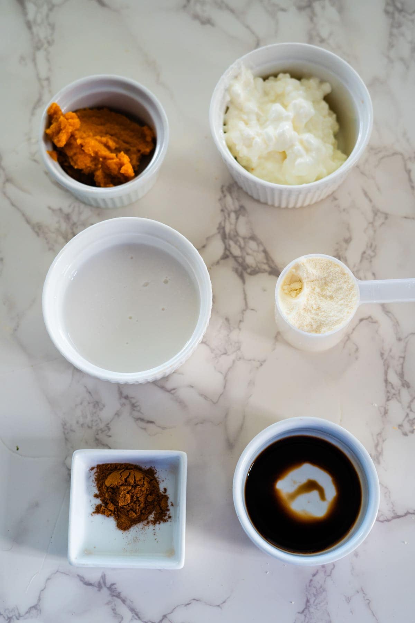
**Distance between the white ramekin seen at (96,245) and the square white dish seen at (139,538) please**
It's about 17.5cm.

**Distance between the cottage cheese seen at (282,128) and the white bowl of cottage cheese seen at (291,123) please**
It's about 0.9cm.

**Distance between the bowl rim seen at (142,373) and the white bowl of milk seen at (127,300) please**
It's about 5.4cm.

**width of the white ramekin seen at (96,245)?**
roughly 9.9cm

